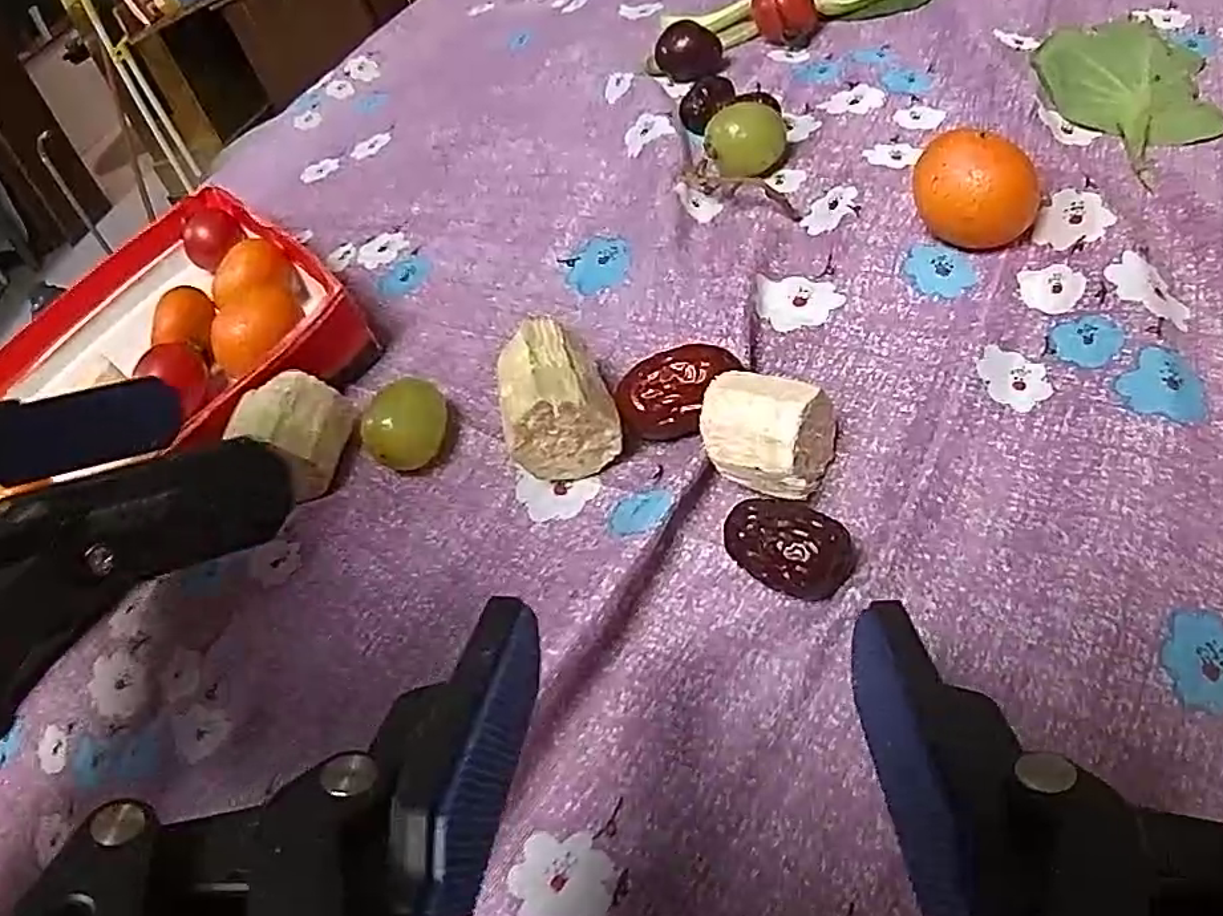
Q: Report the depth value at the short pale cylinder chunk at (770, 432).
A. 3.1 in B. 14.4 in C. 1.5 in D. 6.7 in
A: D. 6.7 in
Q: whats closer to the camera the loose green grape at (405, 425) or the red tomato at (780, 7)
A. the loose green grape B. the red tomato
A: A. the loose green grape
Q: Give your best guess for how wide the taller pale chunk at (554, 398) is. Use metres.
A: 0.026 m
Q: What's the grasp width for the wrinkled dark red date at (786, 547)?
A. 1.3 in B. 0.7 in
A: B. 0.7 in
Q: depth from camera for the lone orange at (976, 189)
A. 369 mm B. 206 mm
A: B. 206 mm
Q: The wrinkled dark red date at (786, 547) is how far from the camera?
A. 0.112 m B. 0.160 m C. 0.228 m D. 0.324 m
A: B. 0.160 m
